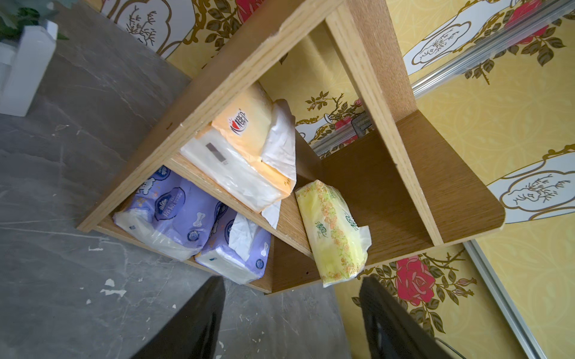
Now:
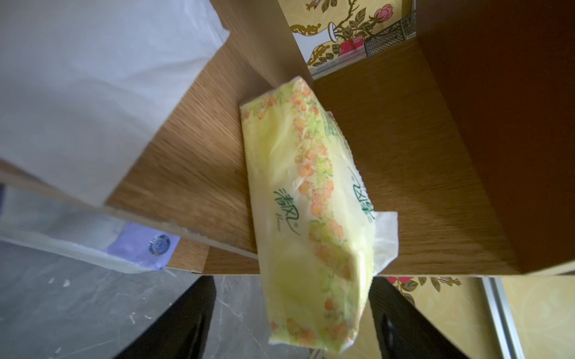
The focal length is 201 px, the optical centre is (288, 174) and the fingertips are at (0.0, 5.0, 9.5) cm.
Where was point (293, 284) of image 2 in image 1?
[328, 257]
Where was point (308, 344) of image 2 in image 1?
[338, 279]
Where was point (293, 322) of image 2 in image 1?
[331, 273]
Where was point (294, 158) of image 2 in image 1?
[321, 209]
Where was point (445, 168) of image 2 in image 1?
[397, 202]
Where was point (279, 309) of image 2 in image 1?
[324, 270]
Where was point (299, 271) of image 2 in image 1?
[329, 251]
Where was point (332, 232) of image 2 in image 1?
[339, 234]
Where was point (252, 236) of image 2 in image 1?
[308, 243]
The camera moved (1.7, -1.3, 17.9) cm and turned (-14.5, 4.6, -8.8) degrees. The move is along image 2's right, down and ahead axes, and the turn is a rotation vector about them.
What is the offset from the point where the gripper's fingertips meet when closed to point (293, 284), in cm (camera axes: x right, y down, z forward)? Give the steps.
Match in image 1: (328, 257)
Lens distortion: small
With the camera's turn undone = (328, 257) rotated by (14.5, -4.6, 8.8) degrees = (301, 205)
Parallax in y = 205 - 284 = -79 px
Pixels from centre = 205 - 174 = 31 px
Depth = (focal length * move down - pixels from centre * move ahead) / parallax = (201 * (-1.3) - 31 * 17.9) / (-79) = (-261.3 - 554.9) / (-79) = -816.2 / (-79) = 10.3 cm
Right of the camera ≈ 0.2 cm
Down from the camera ≈ 5.3 cm
Offset = (right, down, depth) - fingertips = (0.2, 5.3, 10.3) - (0.0, 5.0, 9.5) = (0.2, 0.3, 0.8) cm
Between the fingers? maybe
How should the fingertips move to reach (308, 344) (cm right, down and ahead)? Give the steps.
Match in image 1: (338, 279)
Lens distortion: small
With the camera's turn undone = (338, 279) rotated by (14.5, -4.6, 8.8) degrees = (306, 224)
Parallax in y = 224 - 344 = -120 px
Pixels from centre = 224 - 174 = 50 px
Depth = (focal length * move down - pixels from centre * move ahead) / parallax = (201 * (-1.3) - 50 * 17.9) / (-120) = (-261.3 - 895) / (-120) = -1156.3 / (-120) = 9.6 cm
Right of the camera ≈ 1.0 cm
Down from the camera ≈ 7.6 cm
Offset = (right, down, depth) - fingertips = (1.0, 7.6, 9.6) - (0.0, 5.0, 9.5) = (1.0, 2.6, 0.1) cm
Between the fingers? no
